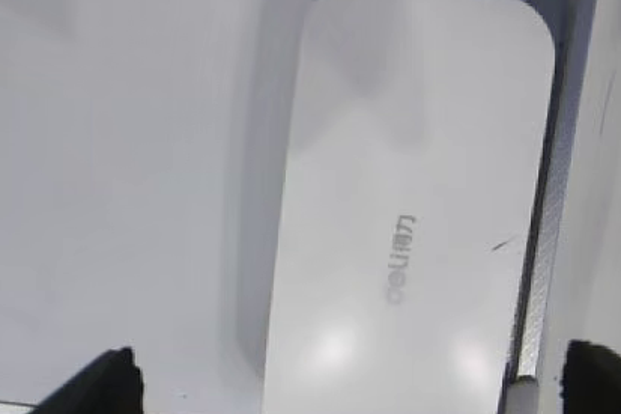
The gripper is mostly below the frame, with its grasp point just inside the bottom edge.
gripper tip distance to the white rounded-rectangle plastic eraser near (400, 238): 6.5 cm.
